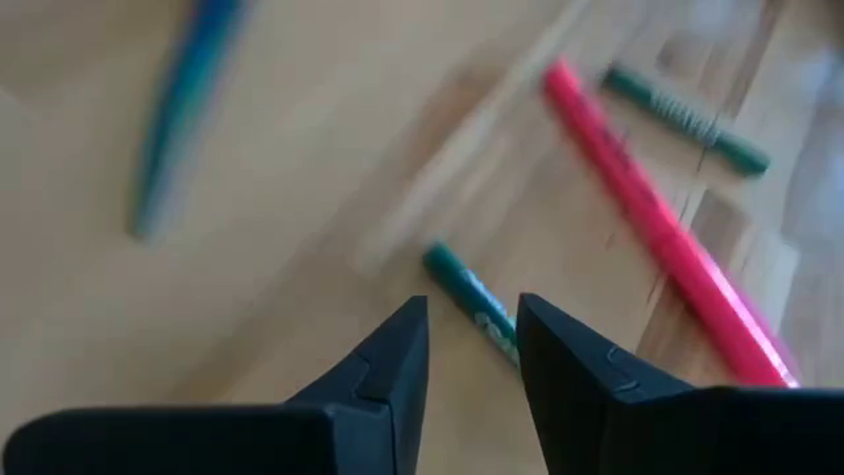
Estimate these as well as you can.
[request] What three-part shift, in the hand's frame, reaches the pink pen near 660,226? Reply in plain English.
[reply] To get to the pink pen near 660,226: 70mm to the right, 8mm up and 45mm forward.
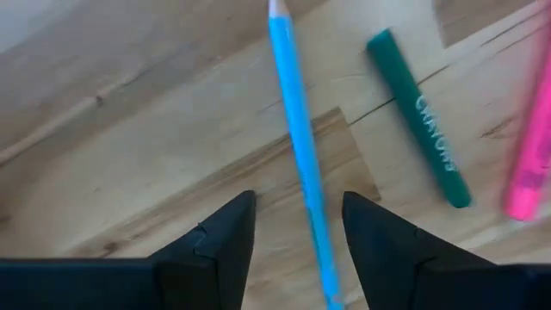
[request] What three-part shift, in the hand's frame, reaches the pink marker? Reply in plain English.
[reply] To get to the pink marker: 82mm to the right, 15mm up and 2mm back.
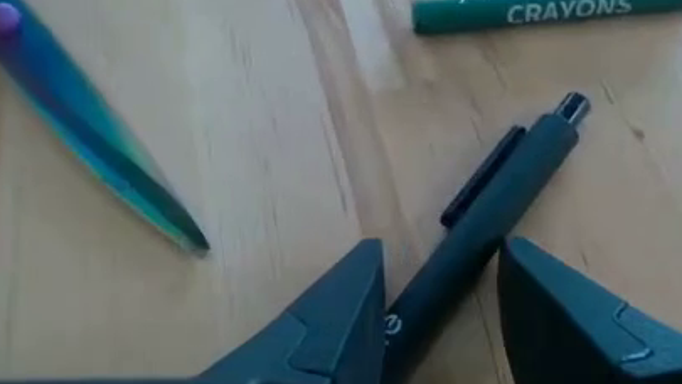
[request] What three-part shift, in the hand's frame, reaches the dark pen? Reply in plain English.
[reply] To get to the dark pen: 11mm to the right, 7mm up and 7mm forward.
